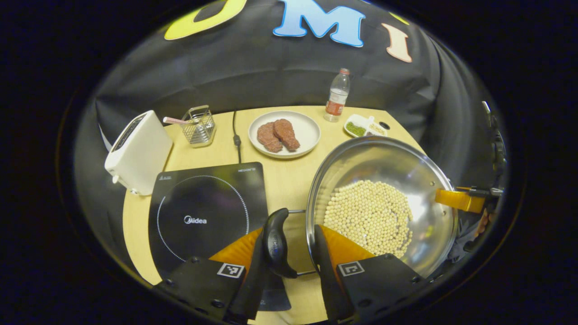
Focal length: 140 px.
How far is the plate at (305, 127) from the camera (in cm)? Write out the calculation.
True size ≈ 21.5 cm
Opposite edges: (248, 134), (320, 134)
Apparent size = 320 − 248 = 72 px
Depth = focal length × true size / apparent size = 140 × 21.5 / 72 = 41.8 cm
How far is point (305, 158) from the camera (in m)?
0.382
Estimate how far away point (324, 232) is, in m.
0.119
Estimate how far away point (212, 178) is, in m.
0.266
